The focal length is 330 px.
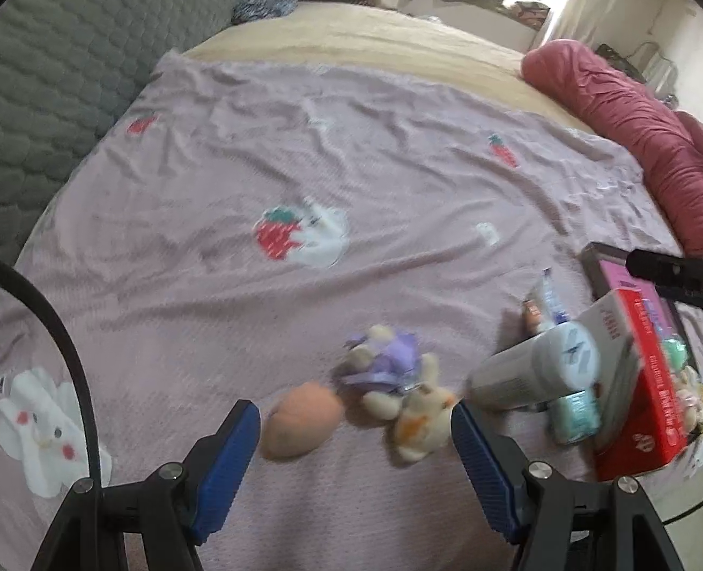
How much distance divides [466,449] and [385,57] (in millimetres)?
875

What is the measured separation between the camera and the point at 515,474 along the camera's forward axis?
0.224 feet

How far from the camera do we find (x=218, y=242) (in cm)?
29.2

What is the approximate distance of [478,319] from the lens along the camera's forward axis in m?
0.30

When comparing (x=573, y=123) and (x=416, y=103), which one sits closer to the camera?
(x=416, y=103)

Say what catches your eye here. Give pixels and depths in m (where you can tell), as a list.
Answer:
- tan plush [420,417]: 0.207 m
- purple outfit [397,369]: 0.221 m
- soft peach-coloured ball [301,420]: 0.193 m
- crumpled dark pink quilt [682,164]

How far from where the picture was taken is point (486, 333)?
11.48 inches

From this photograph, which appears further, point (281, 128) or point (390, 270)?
point (281, 128)

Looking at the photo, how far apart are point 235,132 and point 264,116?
0.188 ft

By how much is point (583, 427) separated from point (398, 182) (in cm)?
34.0

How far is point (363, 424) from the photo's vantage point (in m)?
0.23

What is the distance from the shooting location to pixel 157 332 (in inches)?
9.03

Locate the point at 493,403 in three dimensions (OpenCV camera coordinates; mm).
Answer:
(117, 96, 240)

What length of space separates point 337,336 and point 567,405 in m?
0.22

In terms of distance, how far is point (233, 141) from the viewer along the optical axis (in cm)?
38.1

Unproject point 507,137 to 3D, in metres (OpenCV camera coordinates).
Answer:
(0.287, -0.284, 0.525)

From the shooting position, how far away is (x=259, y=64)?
0.52m

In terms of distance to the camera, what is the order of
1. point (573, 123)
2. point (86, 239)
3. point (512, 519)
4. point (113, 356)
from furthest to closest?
point (573, 123)
point (86, 239)
point (113, 356)
point (512, 519)
